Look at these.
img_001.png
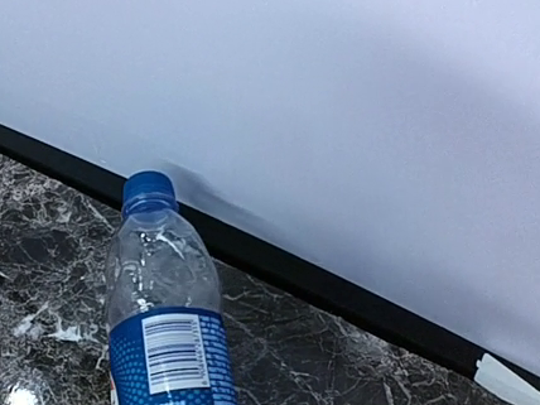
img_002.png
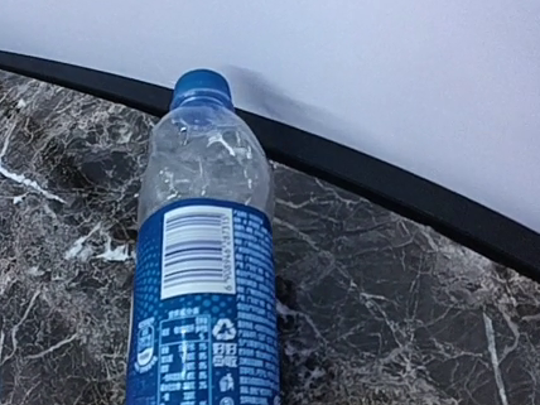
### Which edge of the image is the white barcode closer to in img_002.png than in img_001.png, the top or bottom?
Top.

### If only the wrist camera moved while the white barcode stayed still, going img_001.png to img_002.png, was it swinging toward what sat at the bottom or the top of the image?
The bottom.

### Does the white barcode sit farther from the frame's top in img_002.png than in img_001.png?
No.

